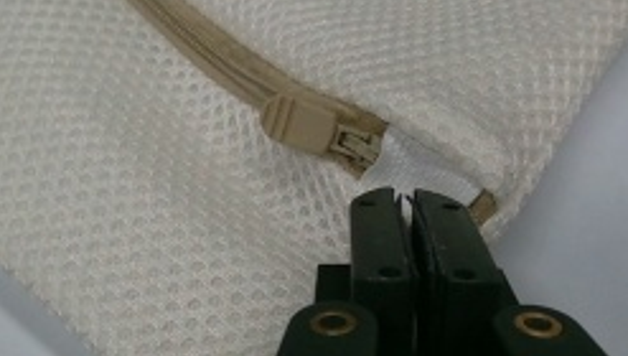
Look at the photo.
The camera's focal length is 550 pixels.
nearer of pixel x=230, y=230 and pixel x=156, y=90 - Pixel x=230, y=230
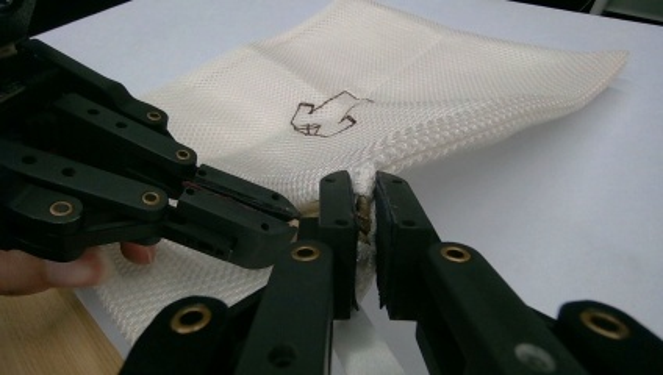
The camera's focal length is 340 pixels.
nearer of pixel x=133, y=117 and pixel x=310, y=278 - Pixel x=310, y=278
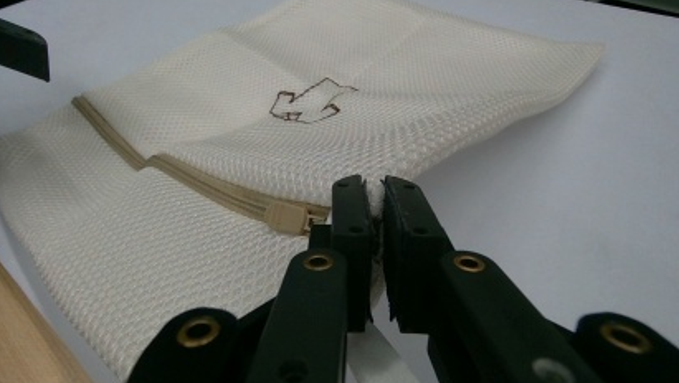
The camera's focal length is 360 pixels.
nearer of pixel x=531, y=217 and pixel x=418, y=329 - Pixel x=418, y=329
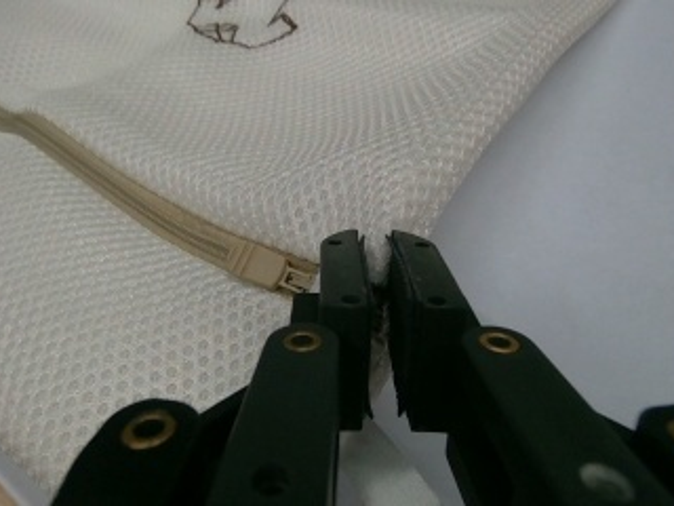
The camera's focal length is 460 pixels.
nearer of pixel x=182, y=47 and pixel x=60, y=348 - Pixel x=60, y=348
